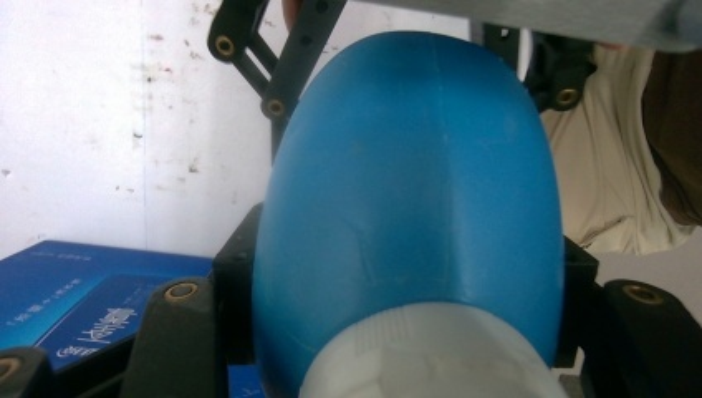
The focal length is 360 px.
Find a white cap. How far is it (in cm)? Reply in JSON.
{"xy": [432, 349], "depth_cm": 5.1}
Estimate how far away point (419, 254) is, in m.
0.06
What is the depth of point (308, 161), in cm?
7.1
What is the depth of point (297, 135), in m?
0.07
